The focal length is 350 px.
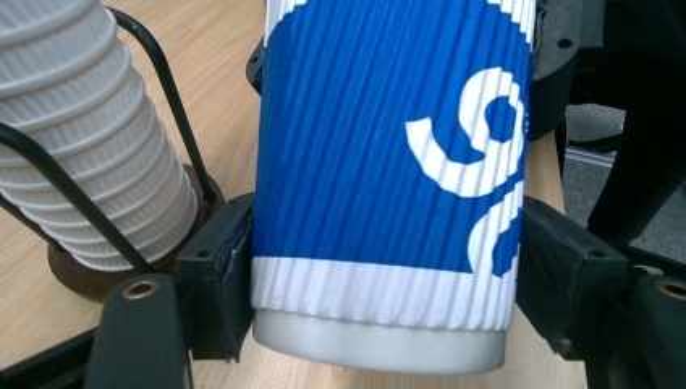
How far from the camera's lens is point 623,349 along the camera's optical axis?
6.1 centimetres

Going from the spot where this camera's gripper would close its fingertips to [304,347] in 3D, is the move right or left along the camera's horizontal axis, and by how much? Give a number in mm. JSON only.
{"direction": "left", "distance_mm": 17}

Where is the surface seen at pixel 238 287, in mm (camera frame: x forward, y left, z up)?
(75, 22, -20)

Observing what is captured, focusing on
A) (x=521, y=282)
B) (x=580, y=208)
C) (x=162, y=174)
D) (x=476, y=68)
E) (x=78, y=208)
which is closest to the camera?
(x=476, y=68)

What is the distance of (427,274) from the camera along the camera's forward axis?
60mm

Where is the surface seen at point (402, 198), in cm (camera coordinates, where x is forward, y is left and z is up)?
(6.0, -1.0, -0.1)

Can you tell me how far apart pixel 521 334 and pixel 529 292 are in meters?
0.14

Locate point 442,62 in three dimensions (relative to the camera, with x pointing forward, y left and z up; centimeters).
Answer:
(5.9, -1.7, 2.2)

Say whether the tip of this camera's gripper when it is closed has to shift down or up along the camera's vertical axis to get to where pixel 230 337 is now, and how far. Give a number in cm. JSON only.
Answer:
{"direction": "down", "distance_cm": 2.2}

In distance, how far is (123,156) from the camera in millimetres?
157

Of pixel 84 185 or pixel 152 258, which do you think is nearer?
pixel 84 185

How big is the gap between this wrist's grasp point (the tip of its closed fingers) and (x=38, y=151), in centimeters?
12.1

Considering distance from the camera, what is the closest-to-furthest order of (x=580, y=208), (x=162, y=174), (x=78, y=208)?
(x=78, y=208), (x=162, y=174), (x=580, y=208)

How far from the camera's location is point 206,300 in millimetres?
67

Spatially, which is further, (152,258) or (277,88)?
(152,258)

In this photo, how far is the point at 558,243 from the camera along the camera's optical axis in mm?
71

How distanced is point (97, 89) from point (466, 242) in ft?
0.49

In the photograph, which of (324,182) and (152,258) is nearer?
(324,182)

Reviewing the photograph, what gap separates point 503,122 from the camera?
6.2 centimetres

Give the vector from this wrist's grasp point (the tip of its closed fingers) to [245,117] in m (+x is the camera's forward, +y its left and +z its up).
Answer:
(0.204, 0.098, 0.075)

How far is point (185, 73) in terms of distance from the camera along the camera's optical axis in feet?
1.18

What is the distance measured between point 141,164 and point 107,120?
2.9cm

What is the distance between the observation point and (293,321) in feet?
0.21

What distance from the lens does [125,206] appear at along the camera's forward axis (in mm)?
170

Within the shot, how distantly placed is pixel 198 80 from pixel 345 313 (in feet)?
1.16

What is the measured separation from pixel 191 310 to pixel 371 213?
0.128ft
